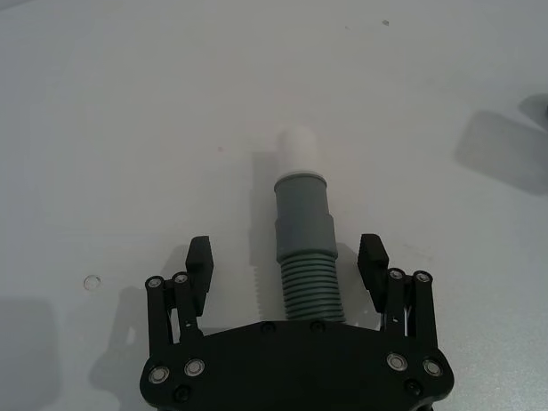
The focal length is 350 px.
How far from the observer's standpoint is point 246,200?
0.19 metres

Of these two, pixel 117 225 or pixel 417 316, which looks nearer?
pixel 417 316

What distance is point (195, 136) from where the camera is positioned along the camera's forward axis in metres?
0.21

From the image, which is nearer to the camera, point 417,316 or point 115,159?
point 417,316

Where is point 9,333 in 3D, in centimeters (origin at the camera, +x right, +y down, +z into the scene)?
(-11.9, 5.7, 15.5)

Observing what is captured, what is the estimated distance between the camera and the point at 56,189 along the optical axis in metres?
0.19

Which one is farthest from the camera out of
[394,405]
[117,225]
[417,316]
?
[117,225]

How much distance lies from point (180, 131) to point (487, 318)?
0.626 feet

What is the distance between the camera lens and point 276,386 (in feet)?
0.30

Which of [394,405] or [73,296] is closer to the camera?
[394,405]

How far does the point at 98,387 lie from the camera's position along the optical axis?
0.15 meters

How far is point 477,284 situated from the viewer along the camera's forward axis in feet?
0.57

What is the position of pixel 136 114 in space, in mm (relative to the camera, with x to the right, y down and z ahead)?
(-84, -56, 213)

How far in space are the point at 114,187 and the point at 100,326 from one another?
7.2 cm

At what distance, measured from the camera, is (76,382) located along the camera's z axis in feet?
0.49

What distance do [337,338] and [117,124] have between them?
17.8 centimetres

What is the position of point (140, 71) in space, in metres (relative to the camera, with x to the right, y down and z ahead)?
(-0.088, -0.088, 0.228)

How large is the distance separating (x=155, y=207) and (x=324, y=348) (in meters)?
0.12

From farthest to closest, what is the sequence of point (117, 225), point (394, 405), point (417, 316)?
point (117, 225) > point (417, 316) > point (394, 405)

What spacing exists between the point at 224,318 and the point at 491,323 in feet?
0.42

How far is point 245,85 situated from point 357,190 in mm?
98

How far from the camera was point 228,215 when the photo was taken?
0.612 feet

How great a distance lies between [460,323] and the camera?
0.16 metres
